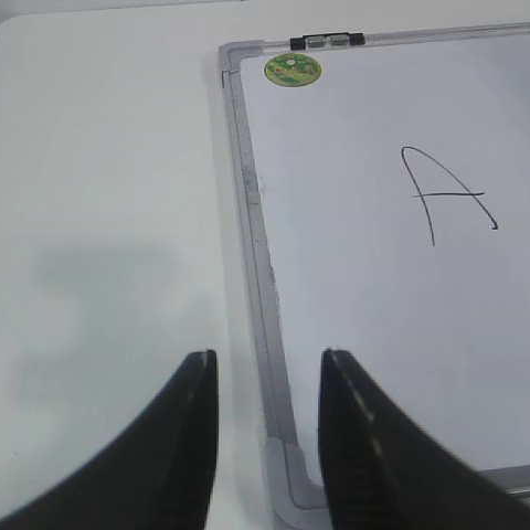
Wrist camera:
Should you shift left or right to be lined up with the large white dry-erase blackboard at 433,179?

Looks like right.

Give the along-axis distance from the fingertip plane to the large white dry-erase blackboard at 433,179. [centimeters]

31.8 centimeters or so.

